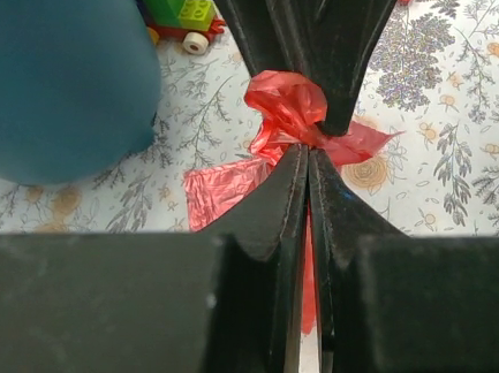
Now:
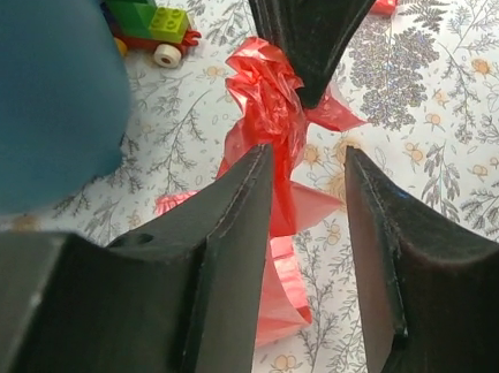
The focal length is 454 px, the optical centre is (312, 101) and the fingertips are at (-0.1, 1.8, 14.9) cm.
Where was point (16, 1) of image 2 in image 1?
out of view
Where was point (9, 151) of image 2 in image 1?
[54, 124]
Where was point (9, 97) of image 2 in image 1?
[53, 75]
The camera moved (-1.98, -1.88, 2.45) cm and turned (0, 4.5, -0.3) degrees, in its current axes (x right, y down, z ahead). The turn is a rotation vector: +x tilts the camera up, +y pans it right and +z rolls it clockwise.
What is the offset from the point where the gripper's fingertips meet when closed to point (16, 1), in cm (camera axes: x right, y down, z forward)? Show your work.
Match in image 1: out of view, so can't triangulate
Depth ≈ 25.5 cm
Right of the camera ≈ -16.9 cm
Down from the camera ≈ -5.7 cm
From the fingertips = (right, down, depth) - fingertips = (-16.9, -5.7, 25.5) - (-0.1, 1.8, 14.9) = (-16.8, -7.5, 10.6) cm
If I closed now, would that point be between the fingertips? no
